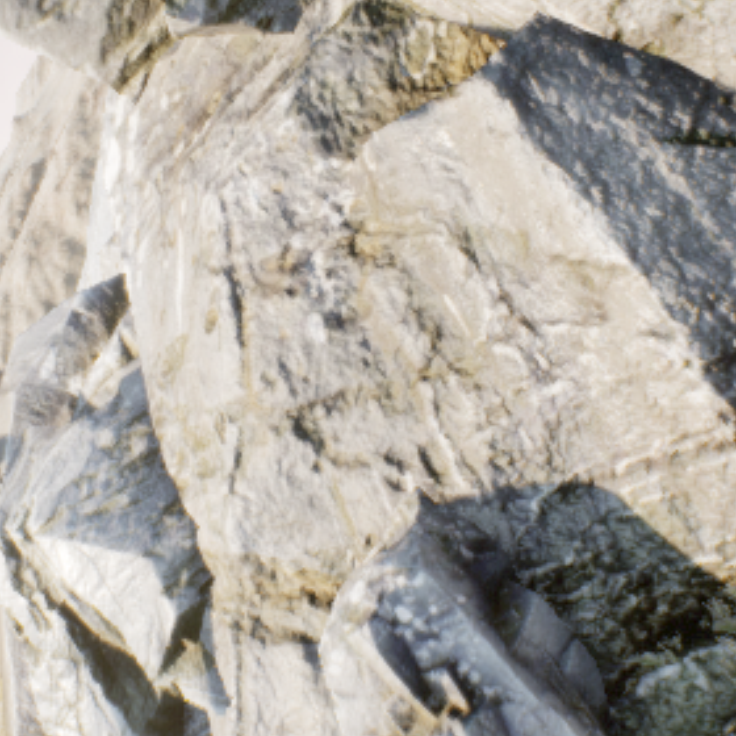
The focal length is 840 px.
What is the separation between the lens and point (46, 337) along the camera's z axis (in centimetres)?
1698

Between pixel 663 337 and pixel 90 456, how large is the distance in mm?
9904

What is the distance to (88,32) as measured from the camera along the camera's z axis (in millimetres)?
13182

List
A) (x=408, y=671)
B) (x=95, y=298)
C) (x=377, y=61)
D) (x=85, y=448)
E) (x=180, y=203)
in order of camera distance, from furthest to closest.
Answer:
(x=95, y=298)
(x=85, y=448)
(x=180, y=203)
(x=377, y=61)
(x=408, y=671)

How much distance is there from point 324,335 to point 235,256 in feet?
6.08

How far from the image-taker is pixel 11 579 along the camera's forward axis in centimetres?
1426

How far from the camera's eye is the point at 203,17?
35.7 feet

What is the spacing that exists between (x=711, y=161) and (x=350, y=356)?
182 inches

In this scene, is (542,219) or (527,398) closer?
(542,219)

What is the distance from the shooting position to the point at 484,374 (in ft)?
31.7

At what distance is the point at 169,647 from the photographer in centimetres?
1262

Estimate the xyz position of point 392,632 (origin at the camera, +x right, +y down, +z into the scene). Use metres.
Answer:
(0.18, 2.52, 8.96)

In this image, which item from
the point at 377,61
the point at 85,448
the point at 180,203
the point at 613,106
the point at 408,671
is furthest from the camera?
the point at 85,448

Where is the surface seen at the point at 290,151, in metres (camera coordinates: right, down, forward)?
(-1.06, -2.93, 10.92)

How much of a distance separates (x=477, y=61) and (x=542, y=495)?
4.84 m

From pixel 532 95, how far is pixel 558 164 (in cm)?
78

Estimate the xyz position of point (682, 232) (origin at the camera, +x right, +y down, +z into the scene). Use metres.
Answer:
(2.82, -1.30, 7.99)

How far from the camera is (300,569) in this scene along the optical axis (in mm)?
11347

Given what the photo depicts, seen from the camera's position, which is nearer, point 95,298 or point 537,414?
point 537,414

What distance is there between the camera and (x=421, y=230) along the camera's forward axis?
9689 millimetres

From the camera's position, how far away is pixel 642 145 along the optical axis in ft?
26.6

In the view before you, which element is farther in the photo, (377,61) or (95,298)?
(95,298)

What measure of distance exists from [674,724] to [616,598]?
1.15m
